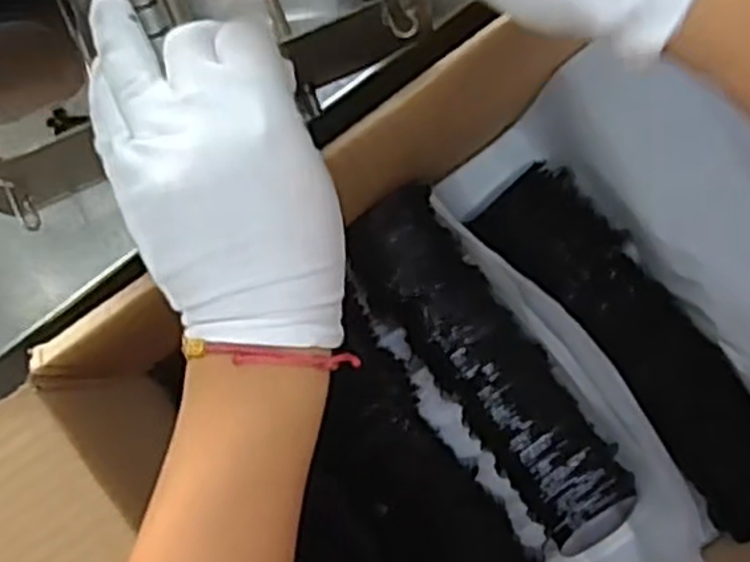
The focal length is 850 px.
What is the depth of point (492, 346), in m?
0.47
